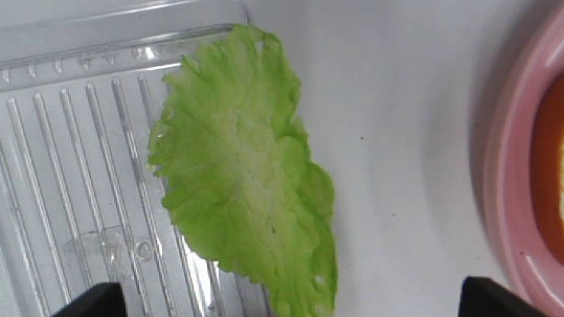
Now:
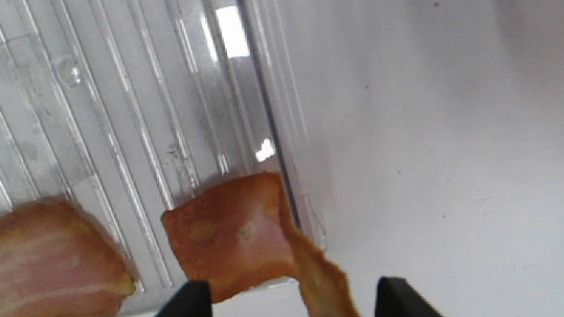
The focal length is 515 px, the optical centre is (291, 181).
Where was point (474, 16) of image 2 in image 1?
[422, 223]
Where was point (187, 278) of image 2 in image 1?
out of view
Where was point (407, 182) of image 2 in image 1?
out of view
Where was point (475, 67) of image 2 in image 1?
[424, 255]
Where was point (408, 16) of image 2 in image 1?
[380, 222]
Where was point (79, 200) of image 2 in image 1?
out of view
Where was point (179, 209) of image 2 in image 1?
out of view
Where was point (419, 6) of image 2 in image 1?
[386, 216]
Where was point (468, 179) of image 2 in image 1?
out of view
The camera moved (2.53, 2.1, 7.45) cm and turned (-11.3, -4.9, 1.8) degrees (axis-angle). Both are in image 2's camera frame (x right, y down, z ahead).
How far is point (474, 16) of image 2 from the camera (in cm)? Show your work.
Same point in image 1: (422, 223)
Lens distortion: small
Without the rotation = (422, 223) rotated by (11.3, 4.9, -1.8) degrees = (471, 116)
Disparity in y = 116 - 16 = 100 px
Pixels from centre = 116 - 181 = -65 px
Depth = (focal length · move down - pixels from centre · move ahead) / disparity = (515 · 2.1 - (-65) · 7.45) / 100 = (1081.5 - (-484.25)) / 100 = 1565.75 / 100 = 15.7 cm
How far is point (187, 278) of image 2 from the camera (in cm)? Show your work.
Same point in image 1: out of view, so can't triangulate
Depth by eye ≈ 18.8 cm
